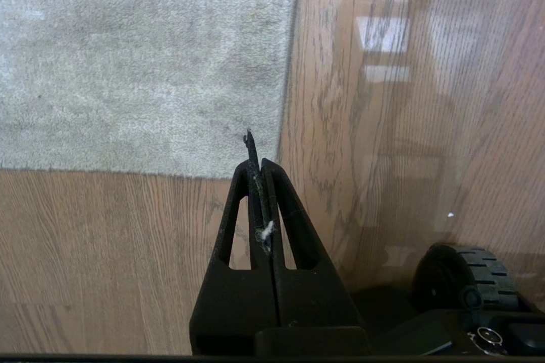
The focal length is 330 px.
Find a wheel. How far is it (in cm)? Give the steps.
Pixel: (455, 267)
Edge pixels: (414, 277), (508, 276)
Size in the image = √((508 − 414)² + (277 − 276)²) = 94 px
Actual size ≈ 13.2 cm
Depth = focal length × actual size ÷ size in the image = 330 × 13.2 ÷ 94 = 46.3 cm
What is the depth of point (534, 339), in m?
0.338
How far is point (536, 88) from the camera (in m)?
0.434
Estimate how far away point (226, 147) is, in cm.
46.0
